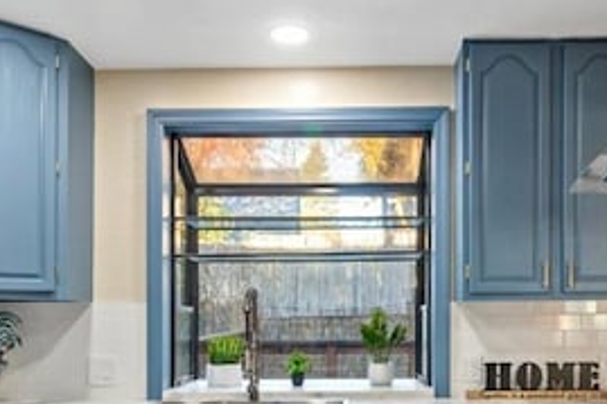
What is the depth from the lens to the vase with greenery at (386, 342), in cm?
372.5
